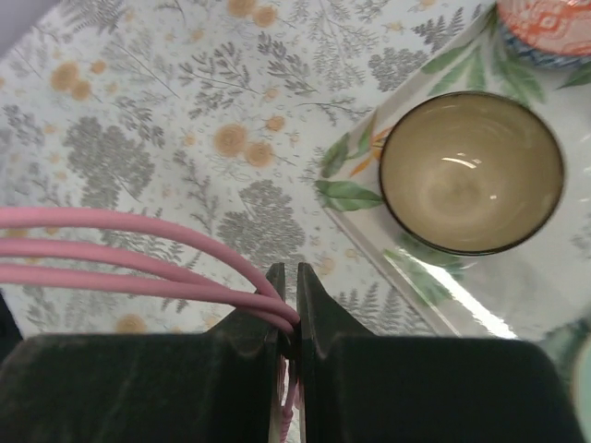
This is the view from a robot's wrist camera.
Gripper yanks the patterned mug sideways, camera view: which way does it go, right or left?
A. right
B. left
B
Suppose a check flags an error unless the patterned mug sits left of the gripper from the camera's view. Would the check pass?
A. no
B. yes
A
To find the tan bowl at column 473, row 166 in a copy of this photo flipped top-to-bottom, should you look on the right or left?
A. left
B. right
B
